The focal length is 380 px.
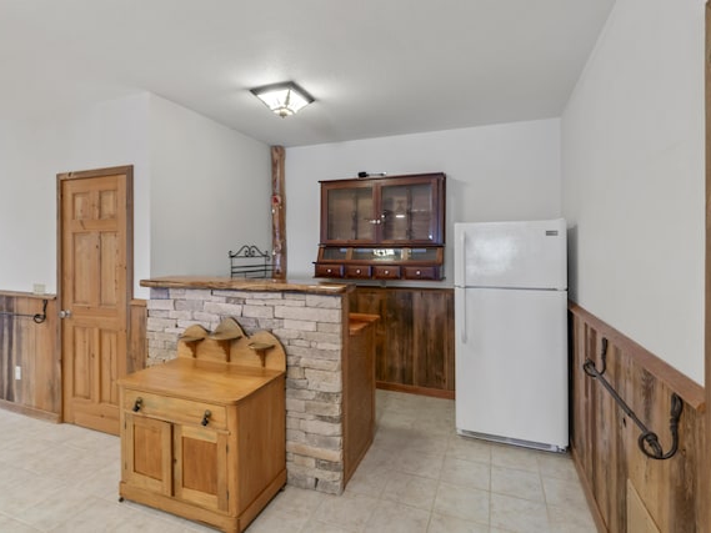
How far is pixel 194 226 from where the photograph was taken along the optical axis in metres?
3.23

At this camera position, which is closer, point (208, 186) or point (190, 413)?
point (190, 413)

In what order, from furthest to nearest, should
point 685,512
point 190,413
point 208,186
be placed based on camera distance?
point 208,186, point 190,413, point 685,512

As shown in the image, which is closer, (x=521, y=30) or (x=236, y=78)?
(x=521, y=30)

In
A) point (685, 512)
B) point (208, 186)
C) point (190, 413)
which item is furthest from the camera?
point (208, 186)

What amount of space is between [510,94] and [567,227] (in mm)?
1139

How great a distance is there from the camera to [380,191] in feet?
12.3

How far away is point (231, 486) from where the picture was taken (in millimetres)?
1894

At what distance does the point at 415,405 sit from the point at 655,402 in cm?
247

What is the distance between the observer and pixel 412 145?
12.9 ft

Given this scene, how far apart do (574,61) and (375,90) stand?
4.28 feet

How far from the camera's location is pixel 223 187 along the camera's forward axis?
3.59 m

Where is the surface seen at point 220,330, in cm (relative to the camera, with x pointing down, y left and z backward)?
(41, 87, -241)

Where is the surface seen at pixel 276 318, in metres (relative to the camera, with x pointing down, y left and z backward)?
(0.33, 0.49, -2.34)

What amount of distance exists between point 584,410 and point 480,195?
209cm

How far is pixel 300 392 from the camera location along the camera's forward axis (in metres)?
2.32

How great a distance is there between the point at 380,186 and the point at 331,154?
0.84m

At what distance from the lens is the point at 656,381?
1.32 meters

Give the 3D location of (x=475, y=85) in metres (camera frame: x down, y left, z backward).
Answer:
(-1.33, -0.87, -2.80)

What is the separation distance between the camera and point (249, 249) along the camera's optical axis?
4.01 metres

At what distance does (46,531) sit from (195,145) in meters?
2.76

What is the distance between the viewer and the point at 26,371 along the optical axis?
330cm
